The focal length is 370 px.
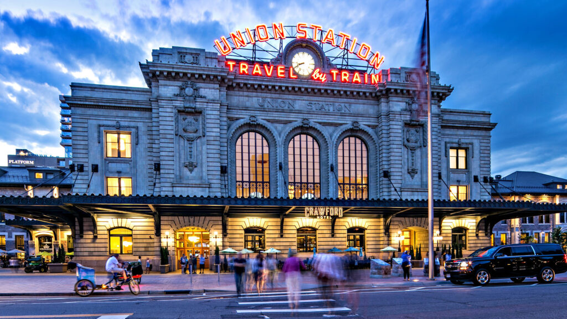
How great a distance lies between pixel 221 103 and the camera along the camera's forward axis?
33531 mm

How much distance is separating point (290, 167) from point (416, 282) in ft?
59.1

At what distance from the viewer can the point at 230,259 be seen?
30141 millimetres

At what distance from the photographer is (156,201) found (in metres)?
25.9

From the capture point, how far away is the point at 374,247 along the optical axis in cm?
3550

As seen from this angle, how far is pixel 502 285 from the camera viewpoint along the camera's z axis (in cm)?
1811

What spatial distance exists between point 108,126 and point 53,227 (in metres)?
21.7

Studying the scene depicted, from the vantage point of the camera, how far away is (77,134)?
104 ft

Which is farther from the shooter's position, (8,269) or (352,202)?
(8,269)

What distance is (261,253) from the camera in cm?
1741

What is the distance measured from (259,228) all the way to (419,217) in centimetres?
1563

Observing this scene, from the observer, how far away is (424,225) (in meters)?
36.2

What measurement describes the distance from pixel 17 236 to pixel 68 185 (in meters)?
11.0

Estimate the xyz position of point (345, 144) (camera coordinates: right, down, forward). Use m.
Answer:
(6.24, -1.54, 37.19)

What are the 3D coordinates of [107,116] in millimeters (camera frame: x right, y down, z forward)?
(-15566, -3800, 32594)

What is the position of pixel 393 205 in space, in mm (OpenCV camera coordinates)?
(8827, 3713, 29562)

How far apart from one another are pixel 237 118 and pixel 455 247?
24.1 m

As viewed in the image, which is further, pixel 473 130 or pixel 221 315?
pixel 473 130

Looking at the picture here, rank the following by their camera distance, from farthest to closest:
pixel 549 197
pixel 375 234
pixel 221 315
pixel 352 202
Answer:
pixel 549 197 → pixel 375 234 → pixel 352 202 → pixel 221 315

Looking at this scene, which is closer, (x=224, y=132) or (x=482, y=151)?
(x=224, y=132)

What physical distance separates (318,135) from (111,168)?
63.7 feet

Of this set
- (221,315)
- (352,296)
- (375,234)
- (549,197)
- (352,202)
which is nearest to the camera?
(221,315)

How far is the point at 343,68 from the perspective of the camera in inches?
1625
